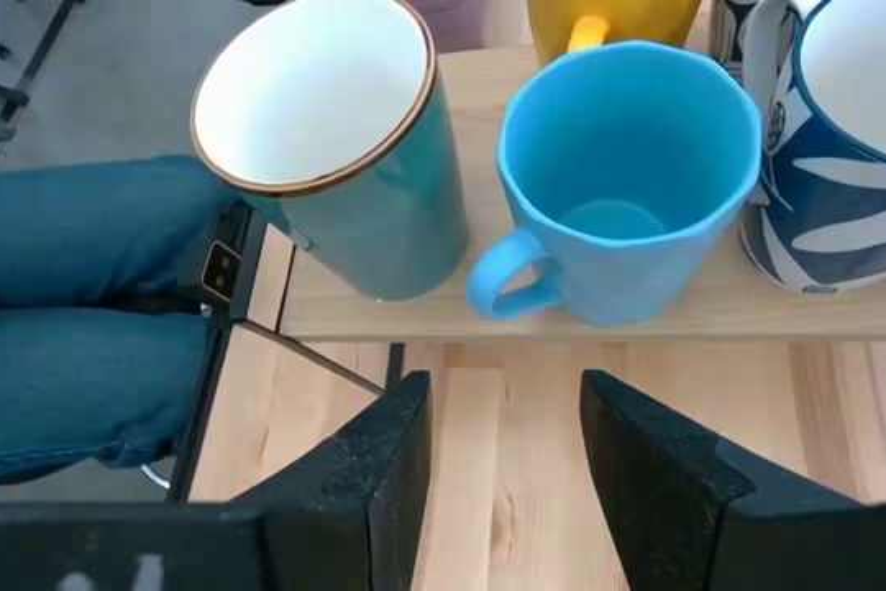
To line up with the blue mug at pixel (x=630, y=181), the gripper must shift right.
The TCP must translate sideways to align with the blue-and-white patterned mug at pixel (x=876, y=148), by 11.0cm right.
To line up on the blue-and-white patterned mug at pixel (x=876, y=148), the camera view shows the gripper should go up.
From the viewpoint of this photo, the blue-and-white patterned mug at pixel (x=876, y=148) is 15.4cm away.
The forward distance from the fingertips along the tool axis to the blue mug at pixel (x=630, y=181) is 17.6cm.
